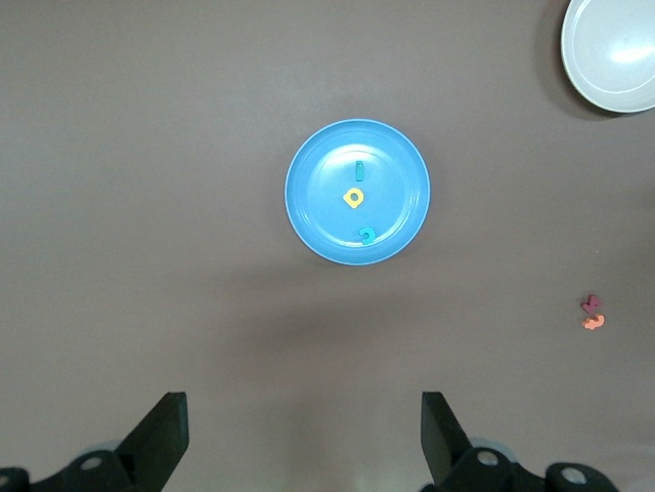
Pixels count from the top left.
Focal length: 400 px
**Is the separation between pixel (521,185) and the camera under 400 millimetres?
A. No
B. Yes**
A

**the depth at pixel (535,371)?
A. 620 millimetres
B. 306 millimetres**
A

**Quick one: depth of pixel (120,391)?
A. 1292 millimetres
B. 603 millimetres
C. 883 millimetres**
B

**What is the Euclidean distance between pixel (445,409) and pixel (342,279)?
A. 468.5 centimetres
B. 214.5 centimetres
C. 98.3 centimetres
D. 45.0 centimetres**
D

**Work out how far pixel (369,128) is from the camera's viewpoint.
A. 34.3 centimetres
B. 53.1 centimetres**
B

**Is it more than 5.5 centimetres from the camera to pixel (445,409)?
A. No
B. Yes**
B

